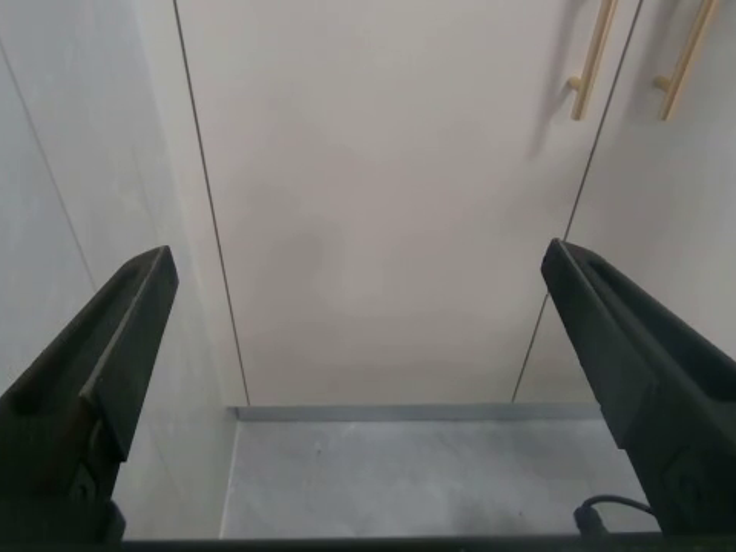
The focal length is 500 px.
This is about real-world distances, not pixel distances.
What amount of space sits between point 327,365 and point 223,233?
24.5 centimetres

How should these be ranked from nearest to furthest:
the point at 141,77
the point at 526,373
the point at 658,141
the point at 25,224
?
the point at 25,224, the point at 141,77, the point at 658,141, the point at 526,373

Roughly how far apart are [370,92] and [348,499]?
0.56 m

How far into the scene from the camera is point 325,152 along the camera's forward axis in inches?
18.92

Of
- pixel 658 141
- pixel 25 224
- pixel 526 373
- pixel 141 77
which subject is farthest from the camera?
pixel 526 373

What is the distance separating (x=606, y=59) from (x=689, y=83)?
90 mm

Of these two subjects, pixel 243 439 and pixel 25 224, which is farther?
pixel 243 439

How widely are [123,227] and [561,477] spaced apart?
0.71m

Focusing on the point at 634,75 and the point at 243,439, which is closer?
the point at 634,75

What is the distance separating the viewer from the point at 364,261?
571 mm

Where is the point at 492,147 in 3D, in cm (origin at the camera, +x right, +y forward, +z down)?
(12.1, 50.2, -12.6)

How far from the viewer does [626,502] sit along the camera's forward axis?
740mm

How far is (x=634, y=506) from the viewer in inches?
29.16

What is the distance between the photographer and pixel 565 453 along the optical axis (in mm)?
800

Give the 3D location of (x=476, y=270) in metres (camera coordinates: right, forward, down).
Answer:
(0.125, 0.597, -0.006)

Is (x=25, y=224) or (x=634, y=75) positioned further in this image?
(x=634, y=75)

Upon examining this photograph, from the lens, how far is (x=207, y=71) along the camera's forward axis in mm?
415

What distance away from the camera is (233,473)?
725 millimetres

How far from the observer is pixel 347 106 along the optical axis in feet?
1.49

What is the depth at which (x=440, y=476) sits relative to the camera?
2.490 ft

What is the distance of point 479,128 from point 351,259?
0.19 m

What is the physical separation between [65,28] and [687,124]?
1.782 ft

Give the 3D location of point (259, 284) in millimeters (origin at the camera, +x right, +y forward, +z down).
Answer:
(-127, 573, 10)
